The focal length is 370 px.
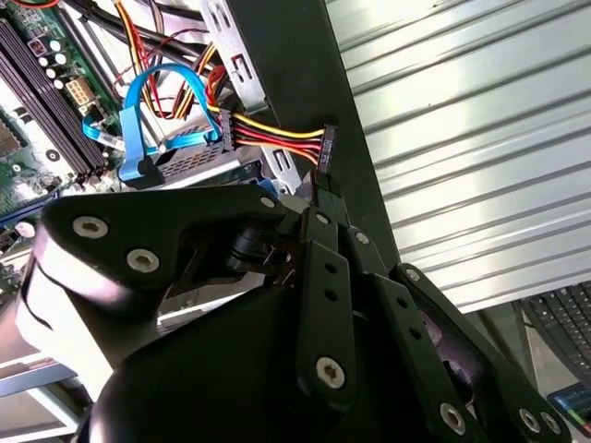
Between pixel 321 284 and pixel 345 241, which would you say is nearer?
pixel 321 284

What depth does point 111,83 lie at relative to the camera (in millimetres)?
317

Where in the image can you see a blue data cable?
(135, 121)

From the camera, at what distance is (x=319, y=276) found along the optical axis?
88 mm

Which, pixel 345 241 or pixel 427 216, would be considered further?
pixel 427 216

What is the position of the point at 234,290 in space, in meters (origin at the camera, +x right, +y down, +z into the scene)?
(-0.039, 0.046, 0.238)

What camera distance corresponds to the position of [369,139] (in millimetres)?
361

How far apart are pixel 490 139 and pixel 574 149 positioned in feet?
0.297

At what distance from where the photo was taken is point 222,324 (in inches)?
2.86

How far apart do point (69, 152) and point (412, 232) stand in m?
0.364

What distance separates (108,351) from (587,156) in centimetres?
46.6

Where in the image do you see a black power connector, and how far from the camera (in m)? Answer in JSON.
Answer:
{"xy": [325, 149], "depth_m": 0.162}

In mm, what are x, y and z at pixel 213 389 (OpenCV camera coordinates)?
(-13, 28, 60)

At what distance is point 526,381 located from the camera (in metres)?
0.093

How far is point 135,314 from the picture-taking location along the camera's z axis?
0.071 meters

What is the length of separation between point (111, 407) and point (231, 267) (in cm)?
6.5

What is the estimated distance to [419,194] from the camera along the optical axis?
1.301 ft

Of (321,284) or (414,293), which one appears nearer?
(321,284)

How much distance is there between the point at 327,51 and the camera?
0.153 metres
